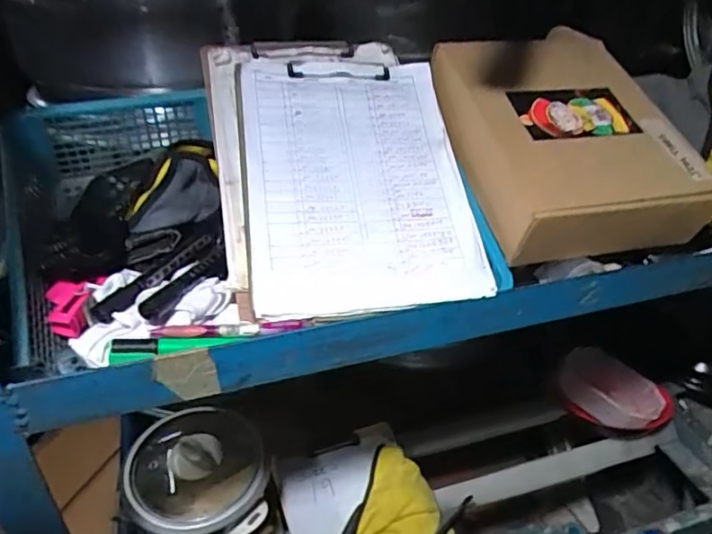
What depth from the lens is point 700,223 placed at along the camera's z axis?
1.883 ft

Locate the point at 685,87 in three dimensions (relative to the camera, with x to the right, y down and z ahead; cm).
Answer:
(42.3, -23.0, 73.6)

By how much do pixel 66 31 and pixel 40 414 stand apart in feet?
2.128

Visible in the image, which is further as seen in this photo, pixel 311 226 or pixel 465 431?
pixel 465 431

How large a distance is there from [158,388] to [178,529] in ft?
1.332

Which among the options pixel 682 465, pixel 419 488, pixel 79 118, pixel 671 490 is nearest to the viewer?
pixel 79 118

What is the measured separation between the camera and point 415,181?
0.585m

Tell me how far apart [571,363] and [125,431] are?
2.851 ft

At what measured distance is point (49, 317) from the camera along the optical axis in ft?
1.679

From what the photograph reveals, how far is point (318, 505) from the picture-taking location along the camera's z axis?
3.138 ft

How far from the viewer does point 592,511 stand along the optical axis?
168.7cm

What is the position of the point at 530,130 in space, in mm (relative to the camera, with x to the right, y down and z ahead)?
(179, -140, 588)

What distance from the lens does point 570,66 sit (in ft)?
2.219

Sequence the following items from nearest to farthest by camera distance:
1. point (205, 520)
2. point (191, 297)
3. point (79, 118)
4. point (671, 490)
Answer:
point (191, 297) < point (79, 118) < point (205, 520) < point (671, 490)

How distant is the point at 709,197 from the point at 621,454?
73.9cm

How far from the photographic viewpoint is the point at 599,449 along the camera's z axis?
3.655 feet

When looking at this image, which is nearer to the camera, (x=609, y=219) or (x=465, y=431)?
(x=609, y=219)

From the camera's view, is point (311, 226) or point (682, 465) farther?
point (682, 465)

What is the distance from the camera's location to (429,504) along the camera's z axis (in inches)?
35.56

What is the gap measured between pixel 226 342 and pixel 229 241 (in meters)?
0.109

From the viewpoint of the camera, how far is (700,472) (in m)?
1.067

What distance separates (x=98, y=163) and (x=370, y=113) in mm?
317

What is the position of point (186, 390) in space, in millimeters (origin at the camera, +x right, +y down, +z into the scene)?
(-136, 99, 460)
